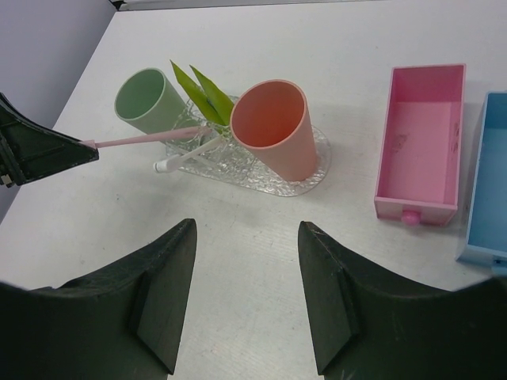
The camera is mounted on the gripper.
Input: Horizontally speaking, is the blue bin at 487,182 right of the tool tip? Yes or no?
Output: Yes
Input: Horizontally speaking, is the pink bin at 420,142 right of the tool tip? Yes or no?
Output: Yes
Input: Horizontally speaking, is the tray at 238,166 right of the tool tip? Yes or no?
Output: No
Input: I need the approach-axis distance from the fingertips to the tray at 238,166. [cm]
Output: 25.5 cm
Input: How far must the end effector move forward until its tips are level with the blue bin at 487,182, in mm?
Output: 147 mm
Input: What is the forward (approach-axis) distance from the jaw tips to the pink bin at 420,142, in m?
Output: 0.213 m
